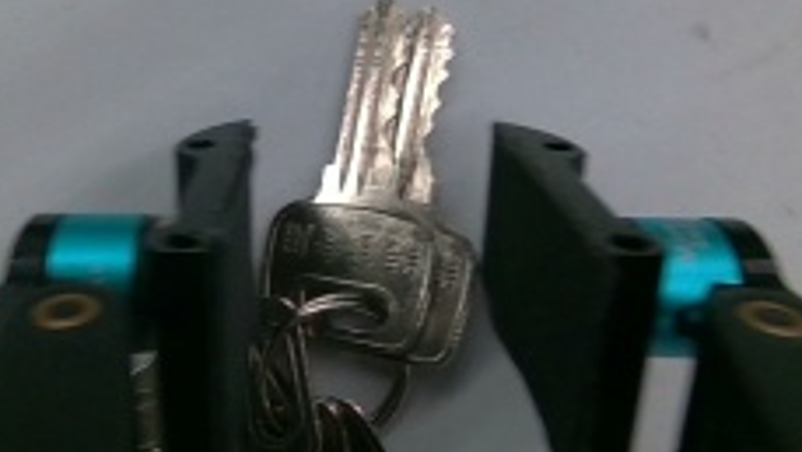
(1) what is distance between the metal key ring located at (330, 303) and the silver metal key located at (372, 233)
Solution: 1.2 centimeters
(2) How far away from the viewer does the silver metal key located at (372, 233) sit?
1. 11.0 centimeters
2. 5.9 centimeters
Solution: 1
